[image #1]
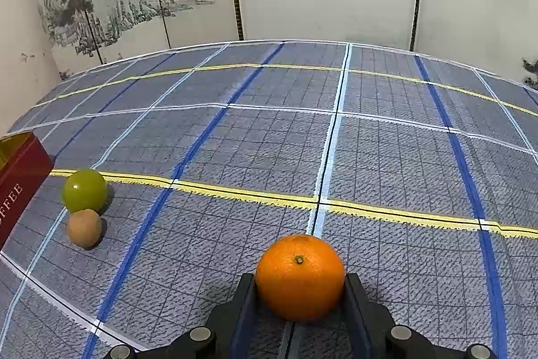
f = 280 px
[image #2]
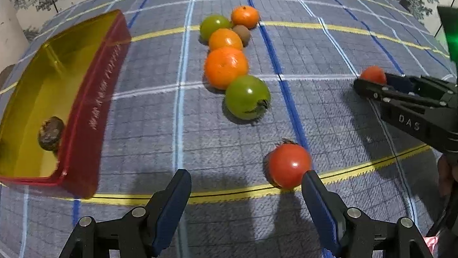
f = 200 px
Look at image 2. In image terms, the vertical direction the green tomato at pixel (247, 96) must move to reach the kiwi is up.
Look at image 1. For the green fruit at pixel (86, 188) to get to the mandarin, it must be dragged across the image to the right.
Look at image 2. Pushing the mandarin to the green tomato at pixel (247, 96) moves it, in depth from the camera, closer
